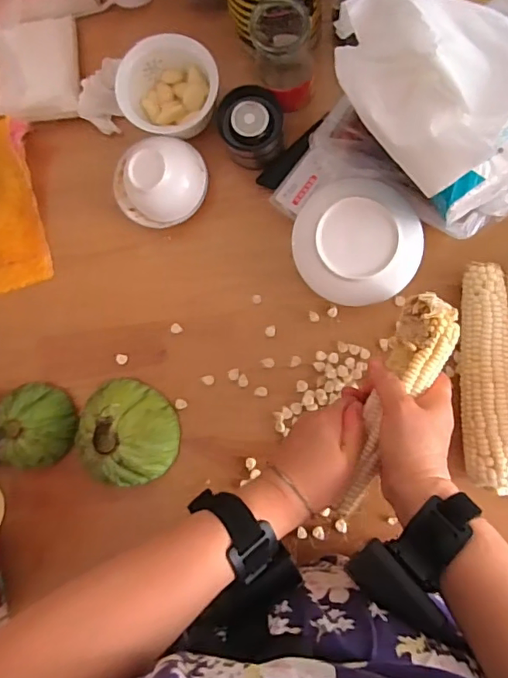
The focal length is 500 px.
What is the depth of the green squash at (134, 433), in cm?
49.3
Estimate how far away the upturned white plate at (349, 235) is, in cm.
47.3
